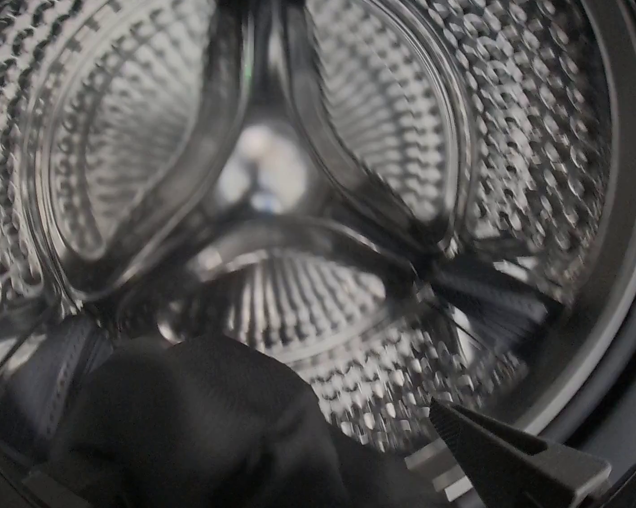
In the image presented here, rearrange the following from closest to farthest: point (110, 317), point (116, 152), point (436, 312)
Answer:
point (116, 152)
point (110, 317)
point (436, 312)

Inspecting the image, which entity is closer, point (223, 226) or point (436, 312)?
point (223, 226)

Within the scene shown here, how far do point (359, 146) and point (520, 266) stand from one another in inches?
8.05

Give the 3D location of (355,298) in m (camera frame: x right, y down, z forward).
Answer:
(0.049, 0.057, 0.295)

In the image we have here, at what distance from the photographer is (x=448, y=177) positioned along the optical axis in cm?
26.3

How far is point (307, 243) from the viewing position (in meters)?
0.244

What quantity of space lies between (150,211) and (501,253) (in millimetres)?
364

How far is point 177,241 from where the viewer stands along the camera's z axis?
20.4 cm

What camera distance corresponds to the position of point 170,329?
0.236 m

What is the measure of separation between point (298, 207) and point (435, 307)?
0.211 m

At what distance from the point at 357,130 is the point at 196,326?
10.57 inches

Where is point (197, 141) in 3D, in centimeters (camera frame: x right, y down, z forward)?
(-9.8, -9.6, 17.5)

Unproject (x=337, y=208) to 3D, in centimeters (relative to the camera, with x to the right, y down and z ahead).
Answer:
(2.0, -4.5, 23.4)

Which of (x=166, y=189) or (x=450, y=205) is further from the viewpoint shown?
(x=450, y=205)

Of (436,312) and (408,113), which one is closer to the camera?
(408,113)

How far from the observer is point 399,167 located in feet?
0.807

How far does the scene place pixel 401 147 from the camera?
238mm

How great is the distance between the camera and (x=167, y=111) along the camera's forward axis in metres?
0.159

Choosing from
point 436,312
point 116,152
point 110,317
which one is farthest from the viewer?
point 436,312

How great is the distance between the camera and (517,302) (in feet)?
0.528

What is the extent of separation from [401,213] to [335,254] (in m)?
0.092

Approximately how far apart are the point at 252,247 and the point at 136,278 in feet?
0.431

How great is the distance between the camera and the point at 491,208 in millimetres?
231
